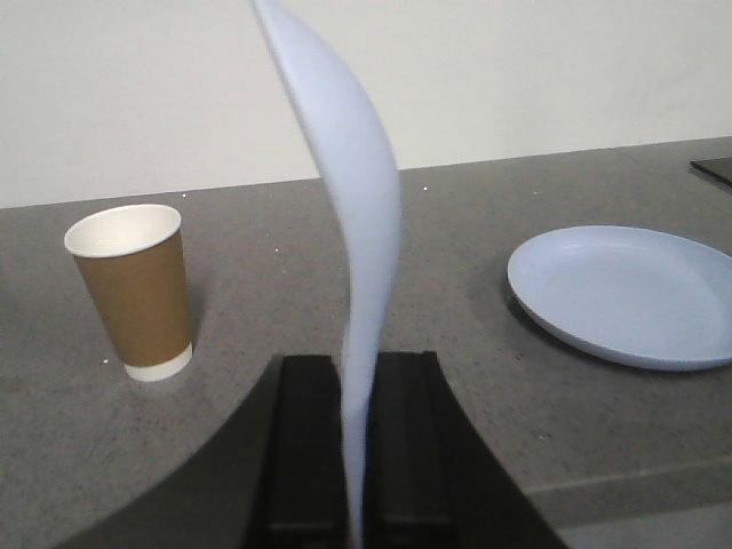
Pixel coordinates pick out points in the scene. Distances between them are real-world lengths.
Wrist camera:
point (x=332, y=62) ↔ point (x=683, y=130) distance: 101.1 cm
camera depth of point (x=332, y=62): 9.8 cm
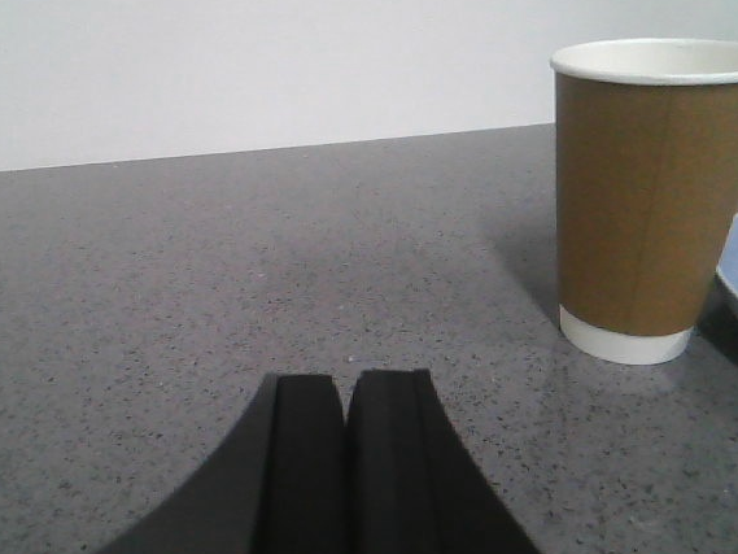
point (x=293, y=385) ↔ point (x=690, y=497) distance: 19.1 cm
camera depth of point (x=641, y=369): 29.9 cm
